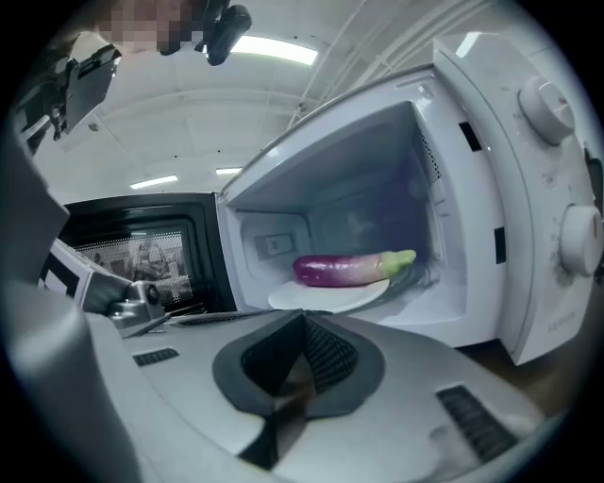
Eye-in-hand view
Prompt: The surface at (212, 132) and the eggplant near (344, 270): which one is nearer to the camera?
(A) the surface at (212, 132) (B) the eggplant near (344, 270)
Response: B

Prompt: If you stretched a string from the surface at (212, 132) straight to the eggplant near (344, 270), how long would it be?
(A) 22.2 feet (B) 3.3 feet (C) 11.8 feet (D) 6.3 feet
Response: C

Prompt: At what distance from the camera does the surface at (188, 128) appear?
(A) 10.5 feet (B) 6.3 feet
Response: B

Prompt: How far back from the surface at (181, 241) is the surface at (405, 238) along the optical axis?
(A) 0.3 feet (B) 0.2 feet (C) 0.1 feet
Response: A

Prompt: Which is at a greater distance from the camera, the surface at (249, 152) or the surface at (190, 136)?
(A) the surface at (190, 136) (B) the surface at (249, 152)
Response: B

